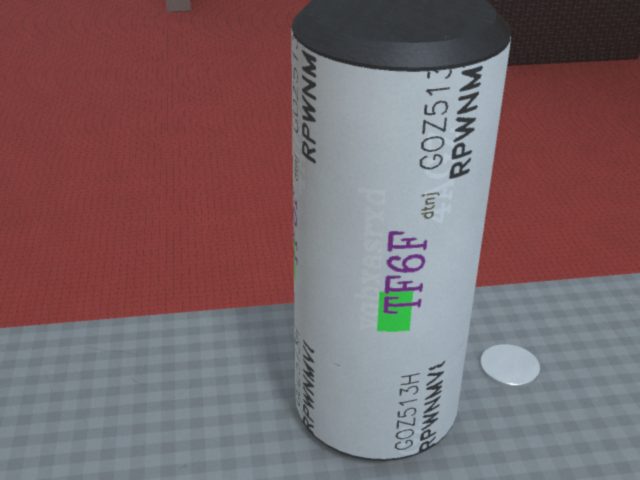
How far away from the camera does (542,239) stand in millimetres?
1513

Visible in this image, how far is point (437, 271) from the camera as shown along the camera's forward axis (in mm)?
213

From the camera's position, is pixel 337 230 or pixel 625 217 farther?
pixel 625 217

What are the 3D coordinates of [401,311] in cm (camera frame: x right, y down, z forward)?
(2.1, 1.9, 21.7)

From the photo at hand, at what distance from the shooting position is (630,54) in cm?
222.7

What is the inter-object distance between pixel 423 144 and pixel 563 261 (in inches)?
52.42

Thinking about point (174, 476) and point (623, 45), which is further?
point (623, 45)

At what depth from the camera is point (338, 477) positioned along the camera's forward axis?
249mm

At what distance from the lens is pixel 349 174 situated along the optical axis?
19.7 cm

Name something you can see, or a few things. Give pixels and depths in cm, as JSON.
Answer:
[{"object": "can", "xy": [389, 212], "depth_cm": 20.0}]

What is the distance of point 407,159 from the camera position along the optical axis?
0.628ft

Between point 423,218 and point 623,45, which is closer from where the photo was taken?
point 423,218

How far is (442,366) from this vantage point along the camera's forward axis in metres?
0.23

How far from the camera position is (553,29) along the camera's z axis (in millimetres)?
2152

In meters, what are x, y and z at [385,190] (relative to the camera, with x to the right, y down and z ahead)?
(0.016, -0.012, 0.196)

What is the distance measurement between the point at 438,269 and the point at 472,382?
8.5 centimetres

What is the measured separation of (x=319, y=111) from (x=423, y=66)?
0.092 ft
